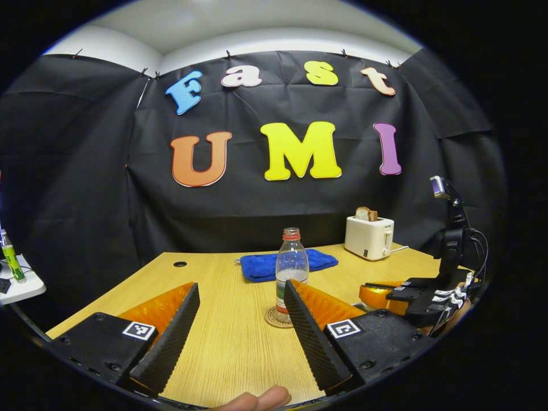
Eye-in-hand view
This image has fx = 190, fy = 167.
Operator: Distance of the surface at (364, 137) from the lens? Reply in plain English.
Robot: Estimated at 75.6 centimetres.
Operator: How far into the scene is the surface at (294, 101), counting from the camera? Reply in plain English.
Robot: Estimated at 75.2 centimetres.
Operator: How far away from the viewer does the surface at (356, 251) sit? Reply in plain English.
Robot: Somewhere near 63.7 centimetres.
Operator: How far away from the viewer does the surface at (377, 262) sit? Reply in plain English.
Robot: About 55.1 centimetres.
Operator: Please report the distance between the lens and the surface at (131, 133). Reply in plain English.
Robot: Estimated at 65.1 centimetres.
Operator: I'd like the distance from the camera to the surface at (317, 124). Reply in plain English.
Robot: 74.4 centimetres or so.
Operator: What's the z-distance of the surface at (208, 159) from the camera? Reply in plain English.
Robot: Around 73.8 centimetres.
